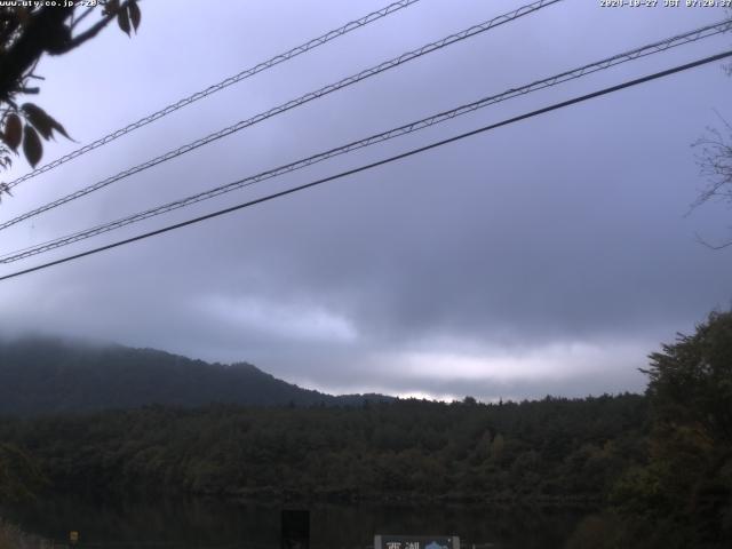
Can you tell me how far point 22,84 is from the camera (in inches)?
136

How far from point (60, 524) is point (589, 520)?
139 feet

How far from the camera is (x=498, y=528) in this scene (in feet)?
236

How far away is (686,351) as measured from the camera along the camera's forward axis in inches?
1212

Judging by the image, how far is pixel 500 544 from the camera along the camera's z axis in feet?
175

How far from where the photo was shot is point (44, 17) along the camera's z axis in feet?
10.6

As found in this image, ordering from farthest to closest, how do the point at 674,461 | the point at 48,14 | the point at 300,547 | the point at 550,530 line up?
the point at 550,530 → the point at 674,461 → the point at 300,547 → the point at 48,14

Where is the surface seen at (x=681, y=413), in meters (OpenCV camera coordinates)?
(10.65, 4.70, 30.91)

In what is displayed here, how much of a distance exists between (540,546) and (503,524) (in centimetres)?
2268

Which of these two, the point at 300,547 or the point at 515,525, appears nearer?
the point at 300,547

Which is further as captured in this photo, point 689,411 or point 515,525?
point 515,525

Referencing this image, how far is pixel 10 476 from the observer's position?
83.3 feet

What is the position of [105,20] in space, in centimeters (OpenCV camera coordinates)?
(-104, -102, 365)

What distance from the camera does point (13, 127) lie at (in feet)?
10.9

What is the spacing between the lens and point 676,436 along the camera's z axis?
30484mm

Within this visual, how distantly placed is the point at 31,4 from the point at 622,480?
32.4 m

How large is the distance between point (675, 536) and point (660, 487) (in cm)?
234

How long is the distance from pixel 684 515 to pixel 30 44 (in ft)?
94.0

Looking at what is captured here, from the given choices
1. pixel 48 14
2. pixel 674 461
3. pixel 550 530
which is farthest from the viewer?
pixel 550 530

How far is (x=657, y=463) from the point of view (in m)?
31.5

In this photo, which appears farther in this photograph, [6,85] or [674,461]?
[674,461]

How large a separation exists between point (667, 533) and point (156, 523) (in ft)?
184

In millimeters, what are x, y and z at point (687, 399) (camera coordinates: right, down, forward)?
(10837, 4215, 30766)
